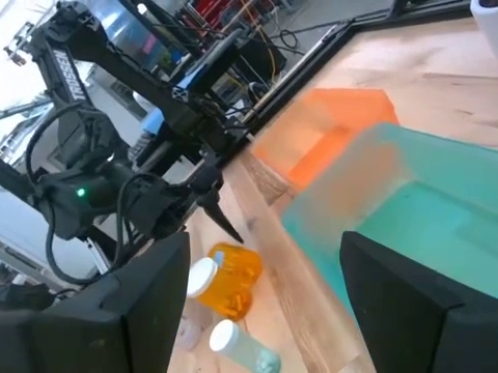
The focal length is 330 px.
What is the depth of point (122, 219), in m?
0.416
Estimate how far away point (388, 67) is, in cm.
49.7
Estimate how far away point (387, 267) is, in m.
0.077
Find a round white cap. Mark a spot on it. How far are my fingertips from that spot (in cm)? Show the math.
Where the fingertips would meet: at (265, 245), depth ≈ 10.9 cm
Round white cap: at (224, 336), depth ≈ 26.4 cm
Forward = object depth - fingertip depth = 26.4 - 10.9 = 15.5 cm
Right of the fingertips ≈ -1.7 cm
Down from the fingertips ≈ 9.9 cm
Straight-line distance = √(forward² + right² + down²) = √(15.5² + (-1.7)² + 9.9²) = 18.5 cm
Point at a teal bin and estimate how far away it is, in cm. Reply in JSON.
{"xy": [454, 201], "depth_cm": 26.8}
